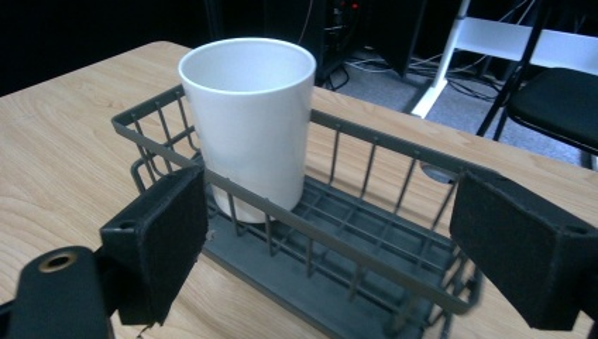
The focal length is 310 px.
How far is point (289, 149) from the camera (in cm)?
17.3
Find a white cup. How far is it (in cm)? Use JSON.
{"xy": [247, 74], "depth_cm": 20.1}
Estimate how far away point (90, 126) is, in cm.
37.3
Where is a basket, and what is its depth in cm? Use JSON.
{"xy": [354, 257], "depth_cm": 13.8}
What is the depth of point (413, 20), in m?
1.39
